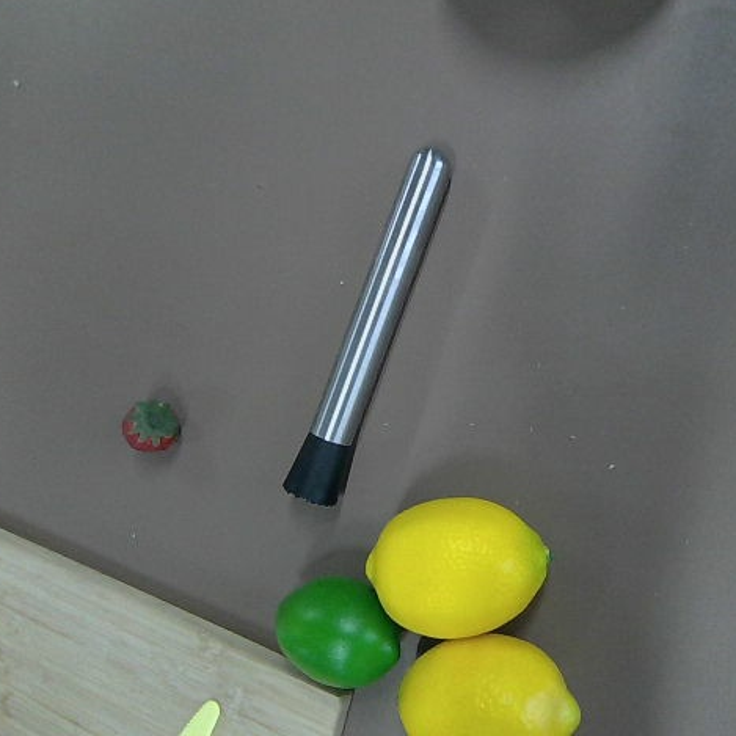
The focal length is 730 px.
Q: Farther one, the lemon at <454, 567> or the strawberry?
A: Farther: the strawberry
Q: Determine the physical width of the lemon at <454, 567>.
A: roughly 8 cm
